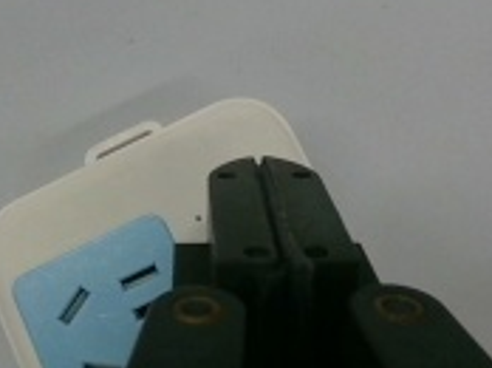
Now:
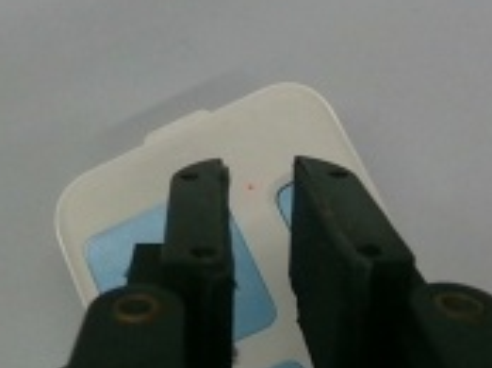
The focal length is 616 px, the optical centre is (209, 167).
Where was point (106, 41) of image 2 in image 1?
[43, 42]
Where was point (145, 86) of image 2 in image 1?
[87, 93]
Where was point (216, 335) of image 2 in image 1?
on the gripper
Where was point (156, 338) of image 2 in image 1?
on the gripper
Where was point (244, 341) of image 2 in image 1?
out of view
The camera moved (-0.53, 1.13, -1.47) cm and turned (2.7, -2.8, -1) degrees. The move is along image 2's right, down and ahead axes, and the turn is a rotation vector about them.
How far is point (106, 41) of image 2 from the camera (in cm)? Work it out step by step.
Same point in image 1: (43, 42)
Lens distortion: small
With the camera's turn undone = (43, 42) rotated by (-2.7, 2.8, 1) degrees = (78, 71)
Shift in y = 71 - 41 = 30 px
Pixels from centre = 71 - 167 = -96 px
Depth = (focal length · move down - pixels from centre · move ahead) / shift = (616 · 1.13 - (-96) · (-1.47)) / 30 = (696.08 - 141.12) / 30 = 554.96 / 30 = 18.5 cm
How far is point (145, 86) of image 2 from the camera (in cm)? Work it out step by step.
Same point in image 1: (87, 93)
Lens distortion: small
With the camera's turn undone = (87, 93) rotated by (-2.7, 2.8, 1) degrees = (120, 121)
Shift in y = 121 - 86 = 35 px
Pixels from centre = 121 - 167 = -46 px
Depth = (focal length · move down - pixels from centre · move ahead) / shift = (616 · 1.13 - (-46) · (-1.47)) / 35 = (696.08 - 67.62) / 35 = 628.46 / 35 = 18.0 cm
